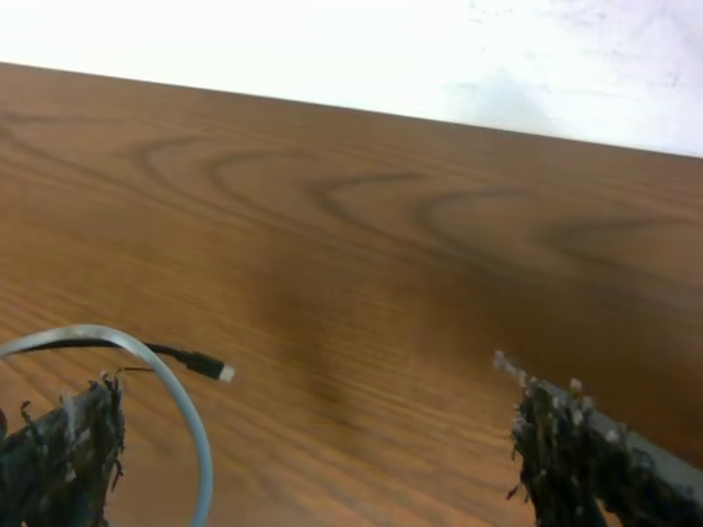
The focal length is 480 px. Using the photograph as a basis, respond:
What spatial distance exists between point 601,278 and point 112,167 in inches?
17.96

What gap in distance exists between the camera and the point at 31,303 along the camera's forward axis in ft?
1.301

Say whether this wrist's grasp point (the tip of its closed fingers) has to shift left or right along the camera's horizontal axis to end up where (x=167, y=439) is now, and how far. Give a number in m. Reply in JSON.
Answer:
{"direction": "left", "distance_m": 0.125}

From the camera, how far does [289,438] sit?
0.330 m

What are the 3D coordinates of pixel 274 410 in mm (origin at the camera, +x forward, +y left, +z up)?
(340, 56, -106)

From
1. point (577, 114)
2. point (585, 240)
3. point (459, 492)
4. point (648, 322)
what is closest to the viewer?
point (459, 492)

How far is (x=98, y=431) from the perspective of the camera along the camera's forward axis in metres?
0.082

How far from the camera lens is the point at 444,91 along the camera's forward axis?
0.429 metres

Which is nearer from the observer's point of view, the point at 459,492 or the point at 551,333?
the point at 459,492

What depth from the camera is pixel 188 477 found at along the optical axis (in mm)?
321

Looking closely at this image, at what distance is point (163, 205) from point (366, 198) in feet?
0.631

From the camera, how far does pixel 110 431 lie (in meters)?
0.086

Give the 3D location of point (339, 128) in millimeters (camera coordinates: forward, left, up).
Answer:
(467, 13, 133)

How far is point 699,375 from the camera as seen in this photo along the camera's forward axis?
0.334 m

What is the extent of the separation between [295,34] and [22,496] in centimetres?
42.8

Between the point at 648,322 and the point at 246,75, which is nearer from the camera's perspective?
the point at 648,322

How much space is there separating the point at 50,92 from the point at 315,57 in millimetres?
340

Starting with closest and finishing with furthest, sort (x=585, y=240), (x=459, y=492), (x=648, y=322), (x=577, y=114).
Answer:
(x=459, y=492), (x=648, y=322), (x=585, y=240), (x=577, y=114)

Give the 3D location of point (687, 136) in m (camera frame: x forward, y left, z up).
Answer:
(0.405, -0.269, 0.102)

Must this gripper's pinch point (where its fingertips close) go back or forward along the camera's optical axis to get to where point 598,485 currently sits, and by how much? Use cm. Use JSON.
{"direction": "back", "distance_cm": 2.5}

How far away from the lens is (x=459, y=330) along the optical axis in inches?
14.19

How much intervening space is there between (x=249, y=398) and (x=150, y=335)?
0.335ft

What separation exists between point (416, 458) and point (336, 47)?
34.1 cm

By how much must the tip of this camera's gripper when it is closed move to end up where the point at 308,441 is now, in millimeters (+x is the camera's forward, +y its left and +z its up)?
(234, 22, -89)

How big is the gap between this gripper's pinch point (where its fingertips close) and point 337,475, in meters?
0.247

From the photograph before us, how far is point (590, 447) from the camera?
2.95 inches
